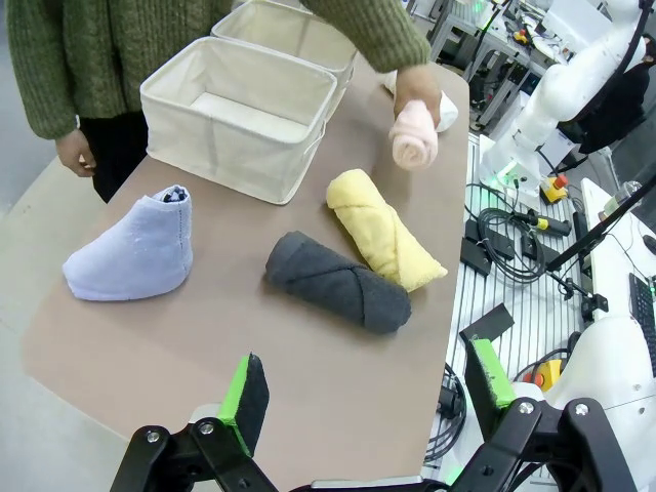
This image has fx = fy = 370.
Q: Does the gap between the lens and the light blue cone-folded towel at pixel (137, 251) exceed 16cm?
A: yes
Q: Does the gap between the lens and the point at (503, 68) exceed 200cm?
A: yes
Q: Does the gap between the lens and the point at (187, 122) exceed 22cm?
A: yes
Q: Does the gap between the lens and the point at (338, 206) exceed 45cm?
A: yes
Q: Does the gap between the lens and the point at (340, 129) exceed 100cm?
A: no
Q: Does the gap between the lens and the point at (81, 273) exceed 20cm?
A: yes
